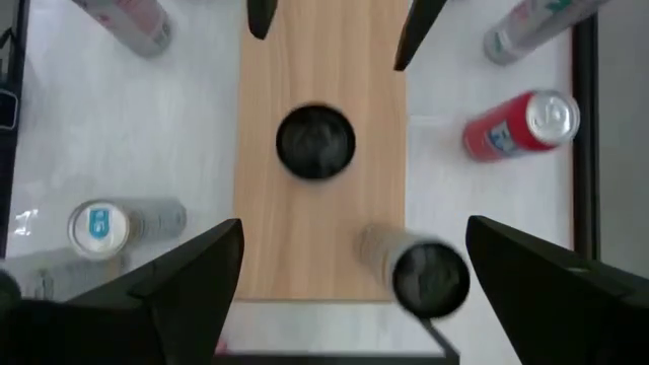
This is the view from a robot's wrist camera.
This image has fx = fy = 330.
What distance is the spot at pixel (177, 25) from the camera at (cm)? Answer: Roughly 42.2 centimetres from the viewpoint.
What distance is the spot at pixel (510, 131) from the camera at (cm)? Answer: Around 33.5 centimetres.
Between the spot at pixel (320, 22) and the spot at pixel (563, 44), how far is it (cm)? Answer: About 34.3 centimetres apart.
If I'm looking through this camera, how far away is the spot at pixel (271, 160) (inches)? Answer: 14.8 inches, roughly.
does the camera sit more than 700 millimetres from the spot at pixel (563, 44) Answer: no
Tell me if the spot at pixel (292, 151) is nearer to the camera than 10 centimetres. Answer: no
